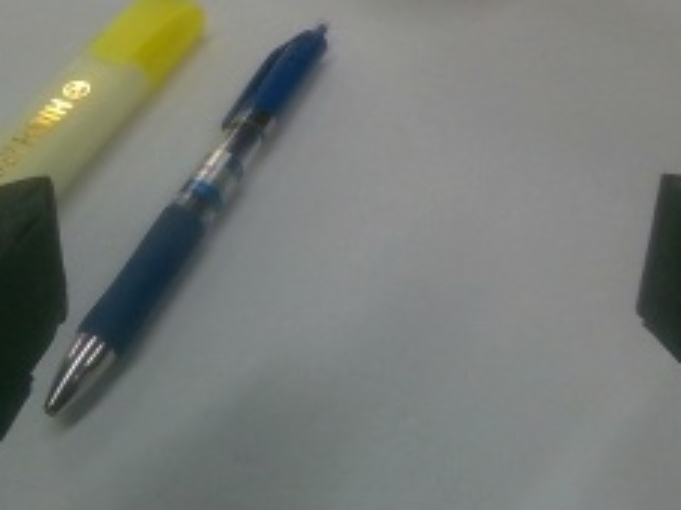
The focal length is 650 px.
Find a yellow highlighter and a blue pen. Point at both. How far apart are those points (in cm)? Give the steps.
Yellow highlighter: at (79, 109), depth ~ 18.1 cm
Blue pen: at (208, 193), depth ~ 17.1 cm
Difference in the image plane ~ 4.4 cm
Depth difference = 18.1 - 17.1 = 1.0 cm
Total distance = sqrt(difference in the image plane**2 + depth difference**2) = sqrt(4.4**2 + 1.0**2) = 4.5 cm
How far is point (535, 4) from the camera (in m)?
0.256
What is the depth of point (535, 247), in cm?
17.4
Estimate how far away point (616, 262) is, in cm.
17.3
